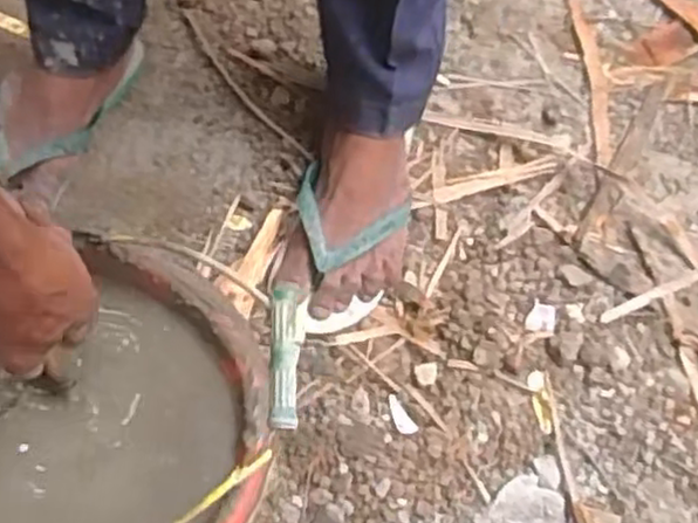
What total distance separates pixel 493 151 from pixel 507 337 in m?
0.203

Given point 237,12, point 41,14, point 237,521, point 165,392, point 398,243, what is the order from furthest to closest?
point 237,12, point 398,243, point 41,14, point 165,392, point 237,521

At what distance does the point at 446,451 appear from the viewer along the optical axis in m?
0.756

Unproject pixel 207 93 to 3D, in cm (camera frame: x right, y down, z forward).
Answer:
(-15.0, -17.8, 89.1)

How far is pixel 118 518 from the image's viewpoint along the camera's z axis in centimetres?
53.8

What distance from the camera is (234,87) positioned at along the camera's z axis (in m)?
0.894

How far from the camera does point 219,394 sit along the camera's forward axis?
58.0cm

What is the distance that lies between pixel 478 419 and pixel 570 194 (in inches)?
10.58

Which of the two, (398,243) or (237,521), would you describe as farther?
(398,243)

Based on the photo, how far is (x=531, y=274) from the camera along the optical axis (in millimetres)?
853

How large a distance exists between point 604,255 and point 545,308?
0.084 meters

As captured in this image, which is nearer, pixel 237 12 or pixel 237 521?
pixel 237 521

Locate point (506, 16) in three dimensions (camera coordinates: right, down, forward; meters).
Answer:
(0.173, -0.270, 0.971)

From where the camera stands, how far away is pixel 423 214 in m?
0.861

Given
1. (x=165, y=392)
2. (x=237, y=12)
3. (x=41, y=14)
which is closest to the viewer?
(x=165, y=392)

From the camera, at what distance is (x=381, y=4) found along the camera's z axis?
2.297 ft

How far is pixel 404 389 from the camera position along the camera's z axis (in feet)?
2.569

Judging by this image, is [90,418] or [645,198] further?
[645,198]

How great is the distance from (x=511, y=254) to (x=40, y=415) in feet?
1.603

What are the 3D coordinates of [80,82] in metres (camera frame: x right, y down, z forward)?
(-0.253, -0.168, 0.785)

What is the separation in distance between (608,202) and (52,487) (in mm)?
613

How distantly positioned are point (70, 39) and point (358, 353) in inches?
15.34

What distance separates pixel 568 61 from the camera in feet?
3.160
